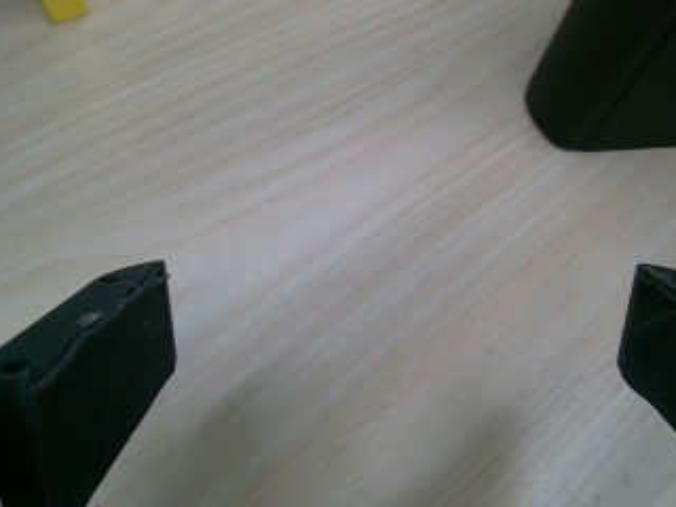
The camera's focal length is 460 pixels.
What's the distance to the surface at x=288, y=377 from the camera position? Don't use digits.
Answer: Twelve centimetres.
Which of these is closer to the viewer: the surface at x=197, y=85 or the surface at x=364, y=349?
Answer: The surface at x=364, y=349.
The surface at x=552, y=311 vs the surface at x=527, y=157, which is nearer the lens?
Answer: The surface at x=552, y=311.
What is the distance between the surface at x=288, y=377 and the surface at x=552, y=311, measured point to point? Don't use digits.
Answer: Eight centimetres.
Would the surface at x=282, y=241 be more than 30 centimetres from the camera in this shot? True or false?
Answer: False.
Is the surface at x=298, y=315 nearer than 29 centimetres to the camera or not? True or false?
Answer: True.
